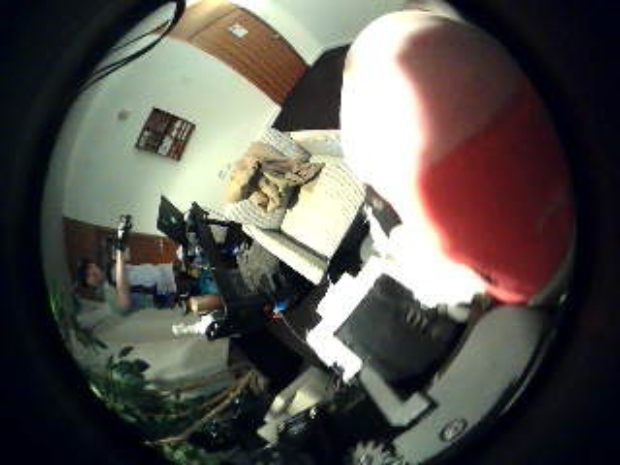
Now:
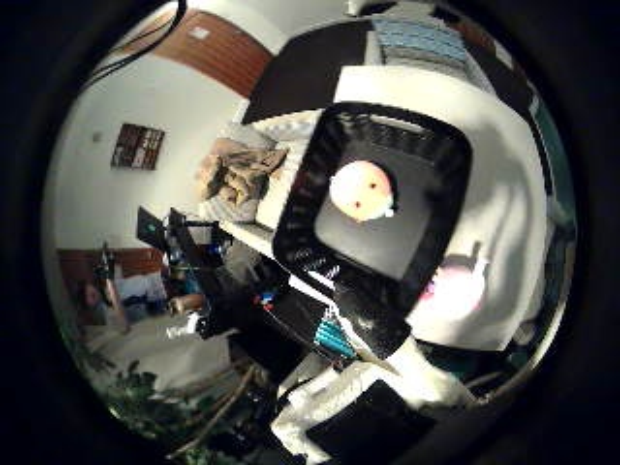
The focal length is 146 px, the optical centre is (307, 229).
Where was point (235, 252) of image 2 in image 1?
[253, 257]
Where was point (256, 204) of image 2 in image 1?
[284, 213]
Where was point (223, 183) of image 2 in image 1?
[256, 187]
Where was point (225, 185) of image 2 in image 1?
[258, 190]
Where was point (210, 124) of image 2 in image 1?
[241, 126]
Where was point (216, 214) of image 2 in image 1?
[242, 217]
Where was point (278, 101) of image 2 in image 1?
[310, 113]
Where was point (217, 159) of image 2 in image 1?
[255, 164]
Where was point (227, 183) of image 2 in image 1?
[260, 188]
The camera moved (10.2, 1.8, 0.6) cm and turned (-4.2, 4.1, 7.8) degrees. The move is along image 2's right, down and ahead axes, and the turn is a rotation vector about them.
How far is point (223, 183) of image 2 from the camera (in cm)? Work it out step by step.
Match in image 1: (256, 187)
Lens distortion: too large to triangulate
Estimated depth ~ 75.9 cm
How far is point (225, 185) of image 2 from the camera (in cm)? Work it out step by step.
Match in image 1: (258, 190)
Lens distortion: too large to triangulate
Estimated depth ~ 77.0 cm
